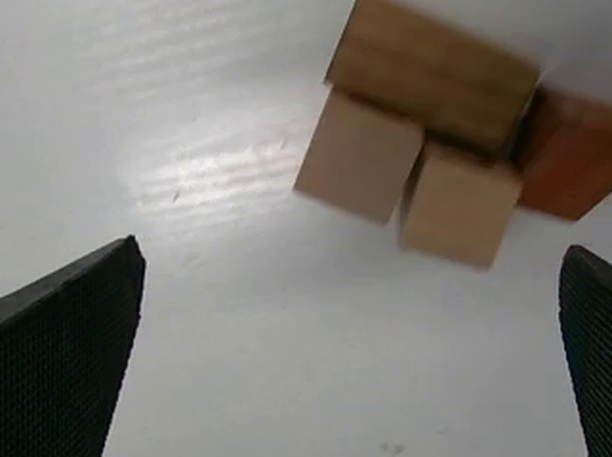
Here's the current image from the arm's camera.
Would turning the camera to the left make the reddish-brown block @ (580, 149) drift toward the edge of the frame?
Yes.
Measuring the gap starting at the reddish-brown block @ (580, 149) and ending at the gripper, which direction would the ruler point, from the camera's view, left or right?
Left.
